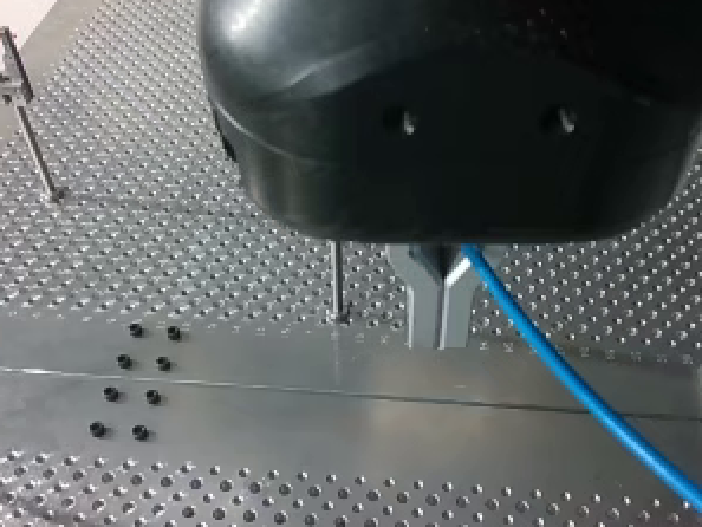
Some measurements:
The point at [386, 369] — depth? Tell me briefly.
Estimated at 55.4 centimeters.
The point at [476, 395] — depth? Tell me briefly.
Estimated at 53.5 centimeters.
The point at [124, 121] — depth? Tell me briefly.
Estimated at 77.5 centimeters.
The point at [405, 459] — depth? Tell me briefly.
Estimated at 49.9 centimeters.
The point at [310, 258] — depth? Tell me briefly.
Estimated at 63.7 centimeters.
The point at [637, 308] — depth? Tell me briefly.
Estimated at 59.5 centimeters.
